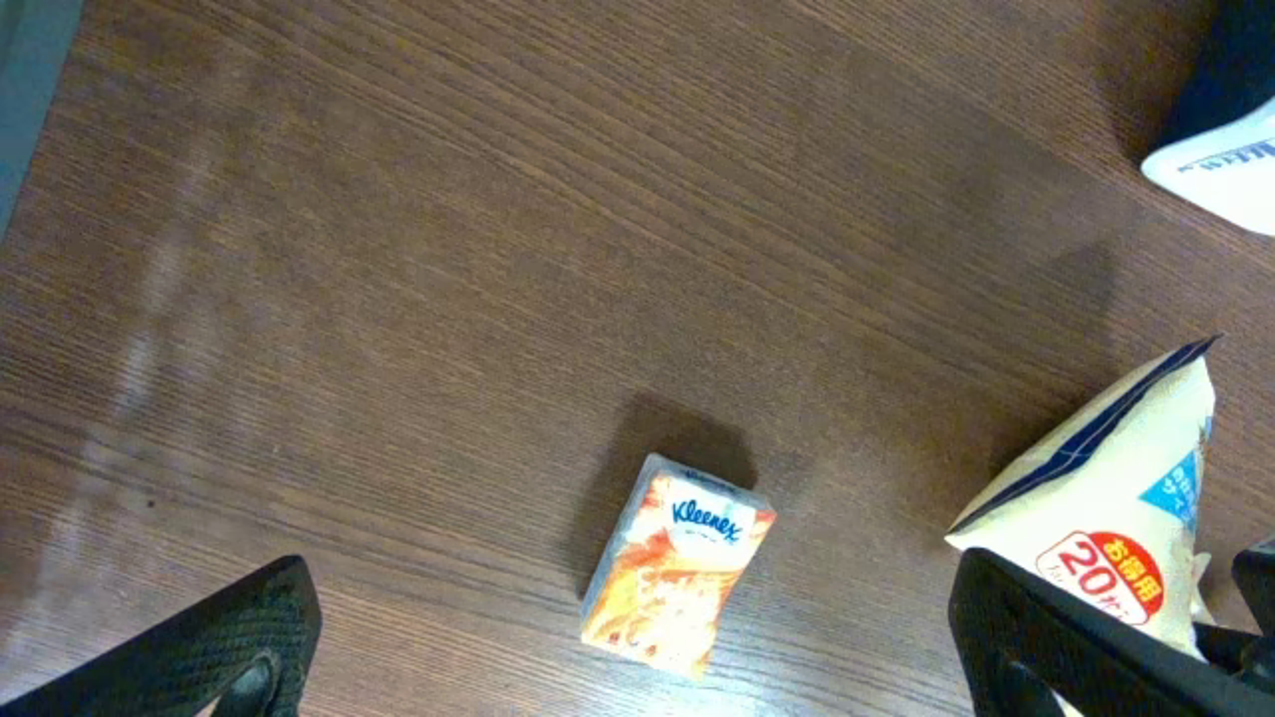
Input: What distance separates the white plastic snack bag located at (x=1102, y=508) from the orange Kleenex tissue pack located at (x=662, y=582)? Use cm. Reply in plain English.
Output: Around 16.6 cm.
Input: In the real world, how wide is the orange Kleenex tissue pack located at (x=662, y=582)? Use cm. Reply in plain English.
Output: Maybe 4.9 cm.
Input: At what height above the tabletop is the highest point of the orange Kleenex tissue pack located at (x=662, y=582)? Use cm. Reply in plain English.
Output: Its top is 3.3 cm up.
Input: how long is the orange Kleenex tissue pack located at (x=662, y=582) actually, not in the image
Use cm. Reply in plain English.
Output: I make the orange Kleenex tissue pack located at (x=662, y=582) about 7.5 cm.
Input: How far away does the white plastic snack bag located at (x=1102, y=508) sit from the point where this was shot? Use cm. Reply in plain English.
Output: It's roughly 23.8 cm from the lens.
